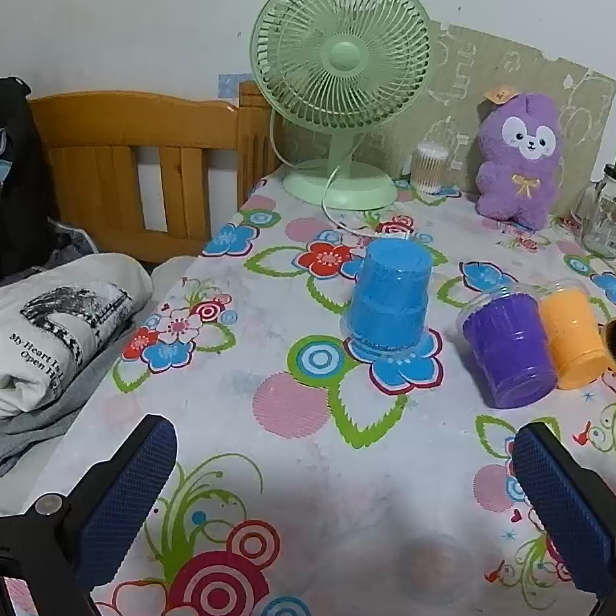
If held right in front of the wrist camera, which would block more of the view, the blue cup @ x=390, y=296 or the purple plush toy @ x=519, y=138?
(A) the purple plush toy
(B) the blue cup
(A)
If the photo were cut vertically halfway between the green fan @ x=339, y=46 and the purple cup @ x=500, y=322, would the green fan @ x=339, y=46 be on the left or right piece?
(A) left
(B) right
(A)
Suppose the blue cup @ x=390, y=296 was accidentally set down in the orange cup @ x=577, y=353's spot. To return it, should it go right or left in this view?
(A) left
(B) right
(A)
If this photo were mirrored left-to-right, would the purple plush toy @ x=519, y=138 then appear to the left of the blue cup @ x=390, y=296?
(A) yes
(B) no
(A)
Claim one: the purple plush toy @ x=519, y=138 is bigger than the purple cup @ x=500, y=322. Claim two: the purple cup @ x=500, y=322 is bigger than the purple plush toy @ x=519, y=138. Which claim is true, claim two or claim one?
(A) claim two
(B) claim one
(B)
Reading across the image the way English is read, which one comes later, the green fan @ x=339, y=46 or the purple plush toy @ x=519, y=138?
(A) the green fan
(B) the purple plush toy
(B)
